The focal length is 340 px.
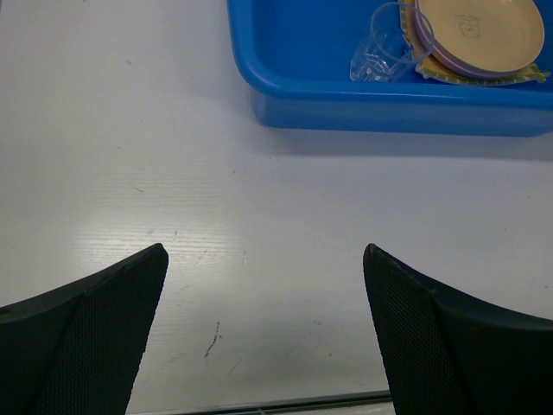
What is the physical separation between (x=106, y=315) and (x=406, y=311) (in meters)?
0.086

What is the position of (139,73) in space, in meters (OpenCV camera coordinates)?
(-0.172, -0.172, 0.423)

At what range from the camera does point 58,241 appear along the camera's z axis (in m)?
0.367

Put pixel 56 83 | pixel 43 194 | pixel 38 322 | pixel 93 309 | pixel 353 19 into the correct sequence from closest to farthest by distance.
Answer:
pixel 38 322
pixel 93 309
pixel 43 194
pixel 56 83
pixel 353 19

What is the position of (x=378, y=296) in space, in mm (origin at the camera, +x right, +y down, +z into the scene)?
(37, 32, 124)

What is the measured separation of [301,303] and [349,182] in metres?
0.165

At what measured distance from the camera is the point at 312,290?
408 mm

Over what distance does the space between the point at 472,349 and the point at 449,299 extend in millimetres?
22

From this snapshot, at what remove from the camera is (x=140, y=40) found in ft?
1.421

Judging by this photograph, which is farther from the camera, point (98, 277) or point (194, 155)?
point (194, 155)

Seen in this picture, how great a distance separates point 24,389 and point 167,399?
13.32 inches

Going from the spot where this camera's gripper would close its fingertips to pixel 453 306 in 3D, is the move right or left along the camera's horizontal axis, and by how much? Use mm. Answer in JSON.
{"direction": "right", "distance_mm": 48}

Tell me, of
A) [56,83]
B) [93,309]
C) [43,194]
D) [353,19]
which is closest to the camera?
[93,309]

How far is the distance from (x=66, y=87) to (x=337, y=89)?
1.060ft

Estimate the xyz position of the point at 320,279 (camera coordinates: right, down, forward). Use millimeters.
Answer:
(53, 84, 413)

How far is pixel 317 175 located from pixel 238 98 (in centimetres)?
14.3

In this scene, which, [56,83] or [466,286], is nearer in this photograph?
[56,83]

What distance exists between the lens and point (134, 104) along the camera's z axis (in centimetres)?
41.4

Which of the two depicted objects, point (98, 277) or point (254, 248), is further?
point (254, 248)

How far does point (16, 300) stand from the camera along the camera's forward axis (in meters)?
0.349

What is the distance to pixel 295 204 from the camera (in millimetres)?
425

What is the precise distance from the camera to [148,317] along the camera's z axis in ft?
0.419

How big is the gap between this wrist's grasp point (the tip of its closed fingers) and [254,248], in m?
0.258

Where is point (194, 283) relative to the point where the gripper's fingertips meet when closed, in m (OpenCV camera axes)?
(-0.087, 0.065, 0.236)

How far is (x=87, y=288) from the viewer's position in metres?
0.093

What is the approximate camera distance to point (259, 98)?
378mm

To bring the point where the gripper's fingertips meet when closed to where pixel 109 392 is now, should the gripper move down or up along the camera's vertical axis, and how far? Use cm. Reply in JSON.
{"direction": "down", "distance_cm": 3.6}
